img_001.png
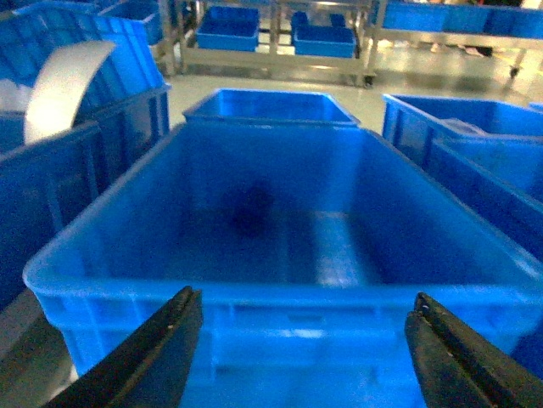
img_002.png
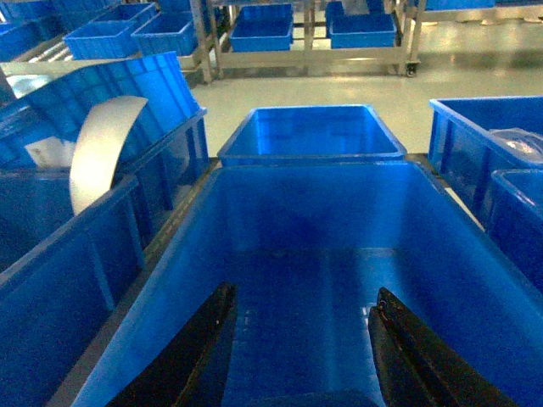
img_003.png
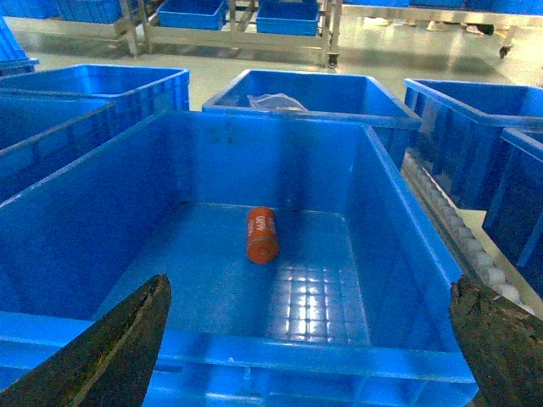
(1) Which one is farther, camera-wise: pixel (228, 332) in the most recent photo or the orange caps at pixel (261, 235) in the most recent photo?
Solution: The orange caps at pixel (261, 235) in the most recent photo is the more distant one.
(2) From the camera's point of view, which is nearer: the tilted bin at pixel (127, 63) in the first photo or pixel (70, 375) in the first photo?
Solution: Pixel (70, 375) in the first photo, I think.
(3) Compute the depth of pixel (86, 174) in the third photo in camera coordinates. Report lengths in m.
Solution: Roughly 0.343 m from the viewpoint.
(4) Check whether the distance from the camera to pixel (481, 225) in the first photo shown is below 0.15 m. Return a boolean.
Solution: False
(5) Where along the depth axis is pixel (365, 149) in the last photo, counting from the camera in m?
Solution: Looks like 0.467 m.
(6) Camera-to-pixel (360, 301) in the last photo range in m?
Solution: That's 0.410 m.
